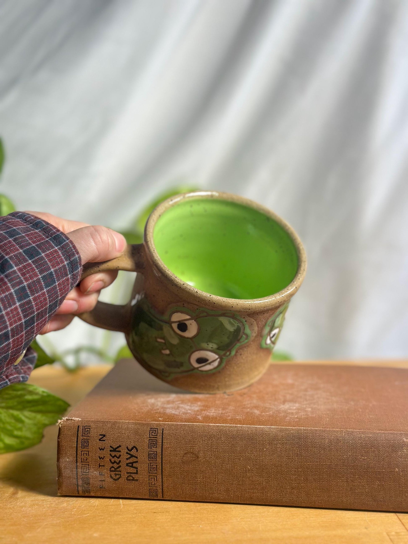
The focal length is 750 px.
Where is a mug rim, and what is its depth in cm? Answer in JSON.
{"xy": [215, 298], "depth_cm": 37.9}
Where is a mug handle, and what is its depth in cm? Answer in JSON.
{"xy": [113, 310], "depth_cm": 42.9}
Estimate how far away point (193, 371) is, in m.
0.41
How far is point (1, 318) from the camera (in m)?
0.34
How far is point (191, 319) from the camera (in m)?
0.39
